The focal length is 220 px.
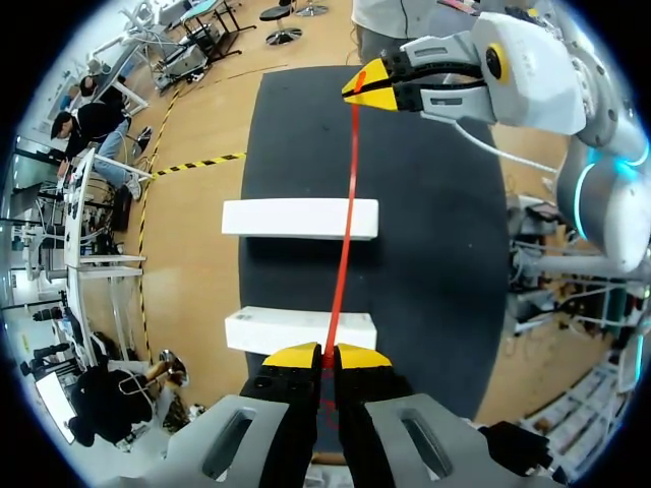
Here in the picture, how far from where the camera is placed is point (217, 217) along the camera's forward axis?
1.281 meters

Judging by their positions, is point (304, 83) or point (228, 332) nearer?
point (228, 332)

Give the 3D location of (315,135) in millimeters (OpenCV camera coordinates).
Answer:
(-35, -279, 465)

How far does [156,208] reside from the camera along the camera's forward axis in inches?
52.55

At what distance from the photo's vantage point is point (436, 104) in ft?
0.408

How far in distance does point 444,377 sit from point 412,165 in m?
0.541

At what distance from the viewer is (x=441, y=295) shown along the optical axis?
0.441 m

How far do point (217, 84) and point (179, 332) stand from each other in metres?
2.180

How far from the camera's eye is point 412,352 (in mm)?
442

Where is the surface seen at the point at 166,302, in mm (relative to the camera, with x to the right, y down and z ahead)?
(-1305, 407, 1315)

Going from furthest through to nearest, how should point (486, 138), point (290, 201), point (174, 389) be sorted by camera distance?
point (174, 389), point (486, 138), point (290, 201)

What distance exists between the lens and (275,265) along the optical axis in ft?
1.531

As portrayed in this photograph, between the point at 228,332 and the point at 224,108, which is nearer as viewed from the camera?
the point at 228,332

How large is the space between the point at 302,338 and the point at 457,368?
16.45 inches

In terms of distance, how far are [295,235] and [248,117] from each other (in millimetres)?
1439

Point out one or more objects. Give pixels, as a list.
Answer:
- red tape (340, 277)

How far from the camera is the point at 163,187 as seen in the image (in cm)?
133.2

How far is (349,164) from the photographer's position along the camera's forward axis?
1.510 ft
